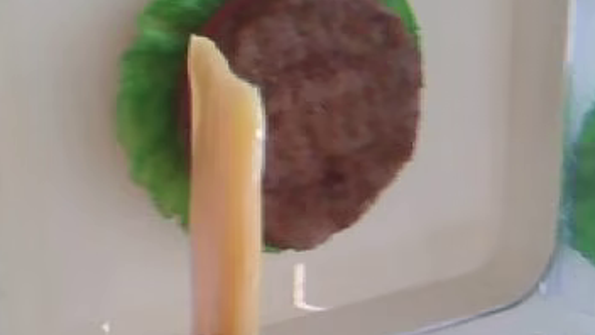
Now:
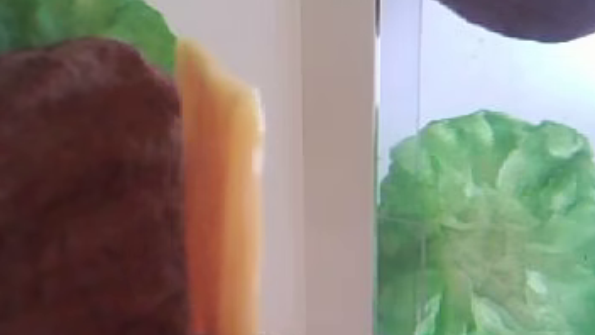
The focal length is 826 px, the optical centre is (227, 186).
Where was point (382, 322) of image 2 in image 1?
[577, 234]
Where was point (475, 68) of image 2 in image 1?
out of view
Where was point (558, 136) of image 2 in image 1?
out of view
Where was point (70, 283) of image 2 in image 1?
[297, 121]
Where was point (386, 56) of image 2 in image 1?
[584, 6]
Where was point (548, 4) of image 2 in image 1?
out of view
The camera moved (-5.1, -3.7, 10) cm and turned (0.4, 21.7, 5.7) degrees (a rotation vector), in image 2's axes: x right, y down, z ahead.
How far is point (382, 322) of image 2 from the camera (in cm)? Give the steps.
Same point in image 1: (577, 234)
Lens distortion: small
Without the rotation = (577, 234) rotated by (-0.4, -21.7, -5.7) degrees = (249, 218)
Parallax in x = 249 - 382 = -133 px
Pixels from centre = 249 - 227 = 22 px
Depth = (focal length × move right - pixels from centre × move ahead) / parallax = (826 × (-5.1) - 22 × 10) / (-133) = (-4212.6 - 220) / (-133) = -4432.6 / (-133) = 33.3 cm
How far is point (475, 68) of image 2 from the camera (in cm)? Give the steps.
Same point in image 1: out of view, so can't triangulate
Estimated depth ≈ 37.6 cm
